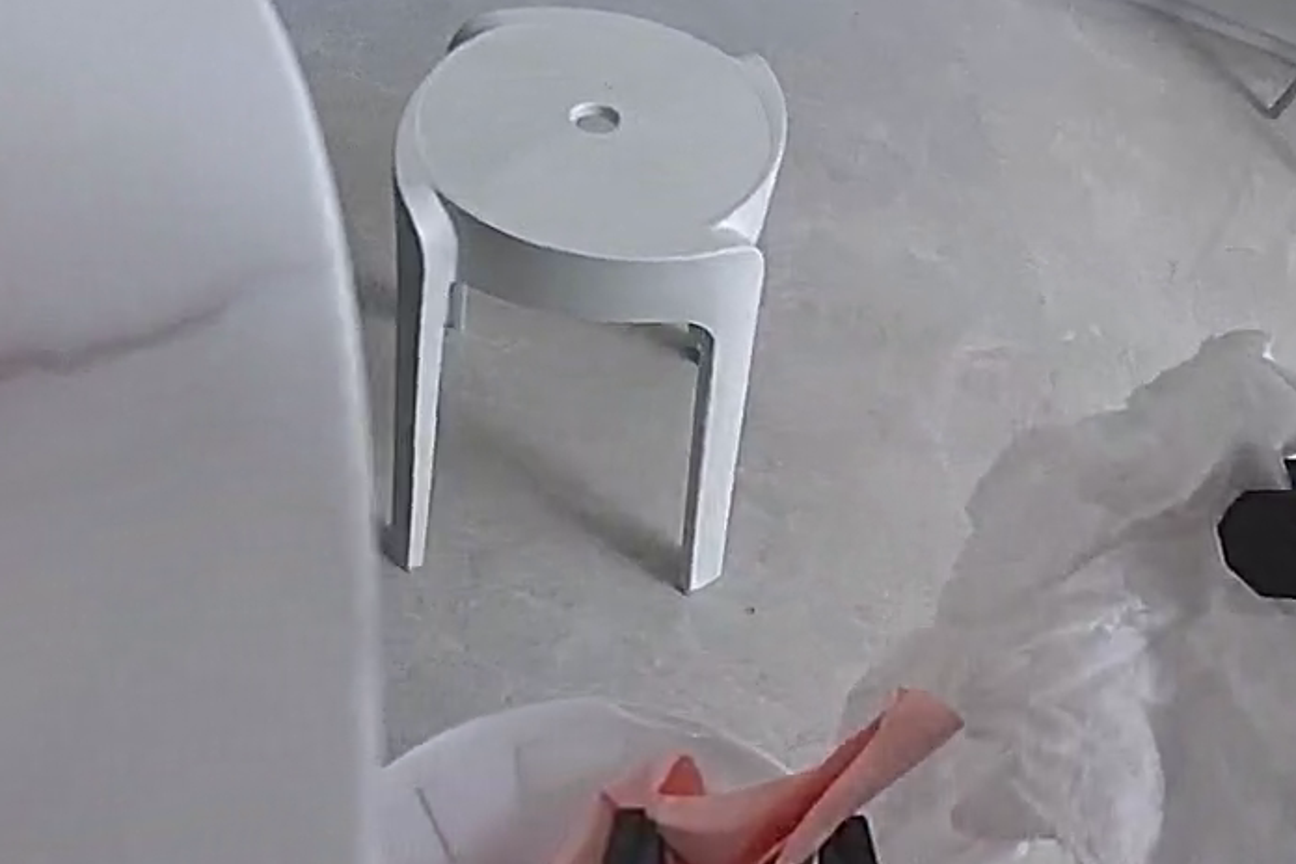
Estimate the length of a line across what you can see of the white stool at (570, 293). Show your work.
True size ≈ 25.1 cm
Opposite edges: (398, 280), (758, 309)
Size in pixels = √((758 - 398)² + (309 - 280)²) = 361 px
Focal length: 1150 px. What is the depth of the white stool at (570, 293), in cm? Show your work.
Distance = focal length · true size / size in pixels = 1150 · 25.1 / 361 = 80.0 cm
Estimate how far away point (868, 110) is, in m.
1.48
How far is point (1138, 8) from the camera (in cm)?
176.7
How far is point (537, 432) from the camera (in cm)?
114.8
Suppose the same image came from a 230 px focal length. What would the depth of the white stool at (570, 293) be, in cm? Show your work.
Distance = focal length · true size / size in pixels = 230 · 25.1 / 361 = 16.0 cm
